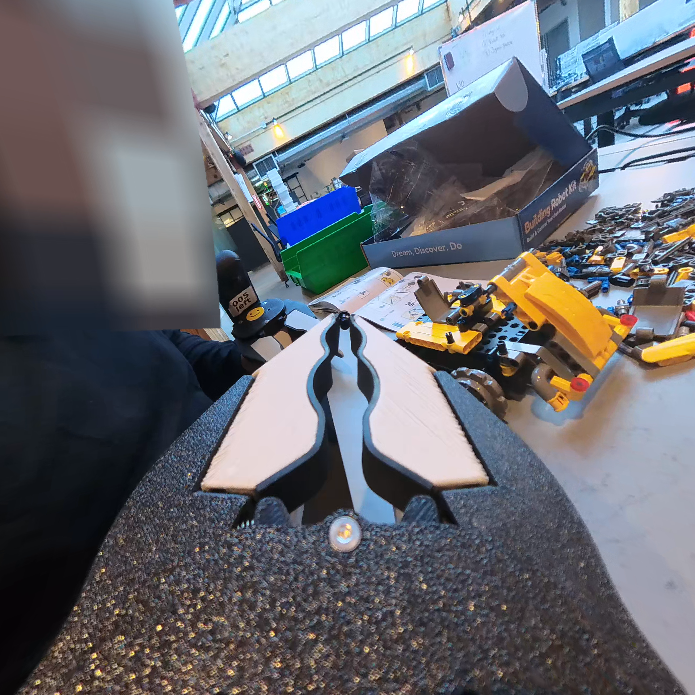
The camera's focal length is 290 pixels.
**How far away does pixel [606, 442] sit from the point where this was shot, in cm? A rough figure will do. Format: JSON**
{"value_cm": 15}

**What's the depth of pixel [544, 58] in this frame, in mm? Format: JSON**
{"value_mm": 2545}

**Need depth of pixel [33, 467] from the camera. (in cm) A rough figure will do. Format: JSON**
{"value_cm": 20}

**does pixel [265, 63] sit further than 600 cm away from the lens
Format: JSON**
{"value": false}

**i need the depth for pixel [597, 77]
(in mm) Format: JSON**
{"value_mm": 3100}

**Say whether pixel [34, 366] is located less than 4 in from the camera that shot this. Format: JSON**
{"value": false}

